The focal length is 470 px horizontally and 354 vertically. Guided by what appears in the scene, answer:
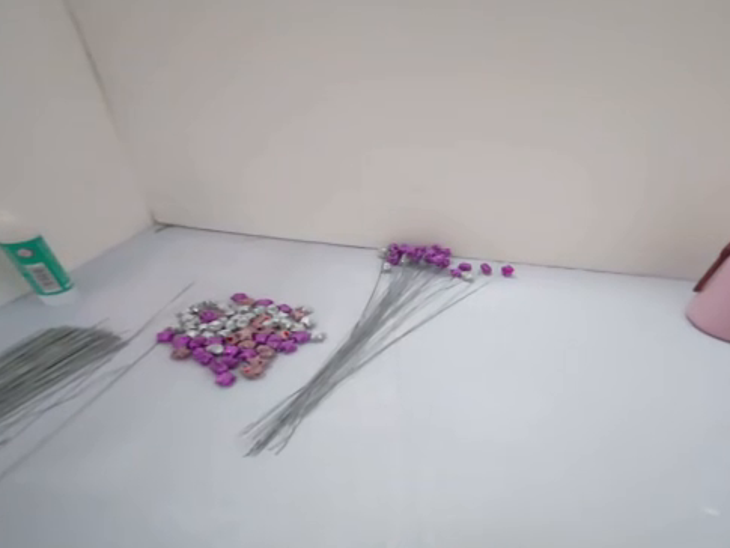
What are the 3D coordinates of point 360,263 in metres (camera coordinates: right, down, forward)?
(-0.003, -0.013, 0.496)

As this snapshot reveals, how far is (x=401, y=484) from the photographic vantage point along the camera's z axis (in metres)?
0.266

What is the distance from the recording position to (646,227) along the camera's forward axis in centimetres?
55.9

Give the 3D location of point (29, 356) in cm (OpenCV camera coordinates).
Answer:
(-24.6, 8.3, 35.9)

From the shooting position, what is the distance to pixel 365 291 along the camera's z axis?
45.2 centimetres

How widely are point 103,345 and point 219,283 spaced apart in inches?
4.90

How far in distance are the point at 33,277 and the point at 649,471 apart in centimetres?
49.8

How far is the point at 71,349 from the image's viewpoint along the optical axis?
0.368m

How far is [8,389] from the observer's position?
325 millimetres

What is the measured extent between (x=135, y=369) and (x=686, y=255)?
0.582 m

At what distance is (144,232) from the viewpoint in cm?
55.4

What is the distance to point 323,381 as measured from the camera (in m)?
0.341

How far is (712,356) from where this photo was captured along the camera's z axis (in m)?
0.372

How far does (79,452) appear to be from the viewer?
0.279 metres

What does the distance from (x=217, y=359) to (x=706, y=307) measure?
0.429 m

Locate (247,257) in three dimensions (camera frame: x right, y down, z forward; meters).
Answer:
(-0.120, -0.020, 0.503)

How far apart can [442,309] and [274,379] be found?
6.86 inches

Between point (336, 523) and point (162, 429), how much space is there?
0.134m
